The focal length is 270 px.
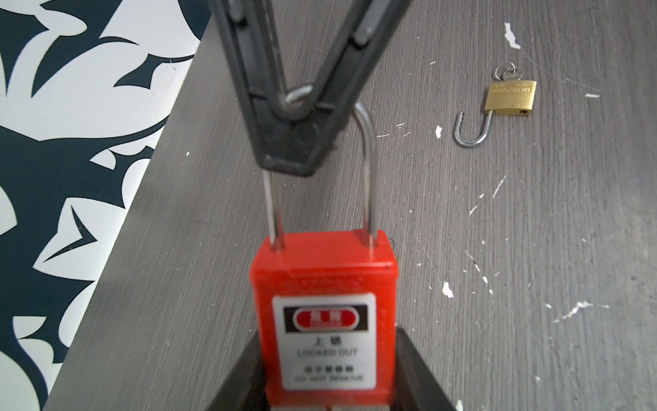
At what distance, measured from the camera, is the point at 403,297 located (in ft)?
0.751

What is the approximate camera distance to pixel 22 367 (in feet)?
1.348

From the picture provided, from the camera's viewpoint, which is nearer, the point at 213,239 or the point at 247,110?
the point at 247,110

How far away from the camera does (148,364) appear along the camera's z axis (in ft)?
1.104

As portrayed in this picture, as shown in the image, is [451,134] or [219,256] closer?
[451,134]

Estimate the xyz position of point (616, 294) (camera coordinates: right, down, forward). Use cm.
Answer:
(18.4, 5.3, 17.3)

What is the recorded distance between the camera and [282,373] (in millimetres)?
80

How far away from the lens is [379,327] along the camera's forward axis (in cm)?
7.5

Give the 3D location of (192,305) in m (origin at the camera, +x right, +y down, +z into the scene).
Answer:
(-0.167, 0.114, 0.333)

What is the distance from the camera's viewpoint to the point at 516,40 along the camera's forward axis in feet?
0.823

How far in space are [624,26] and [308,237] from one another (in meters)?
0.319

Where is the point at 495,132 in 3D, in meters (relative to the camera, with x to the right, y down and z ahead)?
(0.148, -0.061, 0.234)

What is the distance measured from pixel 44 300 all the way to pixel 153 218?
0.658ft

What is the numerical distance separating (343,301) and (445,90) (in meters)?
0.265

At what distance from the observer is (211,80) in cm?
48.5

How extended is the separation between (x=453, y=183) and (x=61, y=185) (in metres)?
0.573

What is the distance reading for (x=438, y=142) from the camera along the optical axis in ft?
0.836

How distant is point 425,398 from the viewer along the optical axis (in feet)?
0.215

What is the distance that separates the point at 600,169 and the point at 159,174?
22.19 inches

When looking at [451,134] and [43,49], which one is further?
[43,49]

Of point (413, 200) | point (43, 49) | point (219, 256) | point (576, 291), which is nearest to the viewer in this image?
point (576, 291)

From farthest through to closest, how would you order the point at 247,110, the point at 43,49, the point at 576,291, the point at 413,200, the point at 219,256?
1. the point at 43,49
2. the point at 219,256
3. the point at 413,200
4. the point at 576,291
5. the point at 247,110

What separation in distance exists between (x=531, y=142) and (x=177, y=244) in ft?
1.405
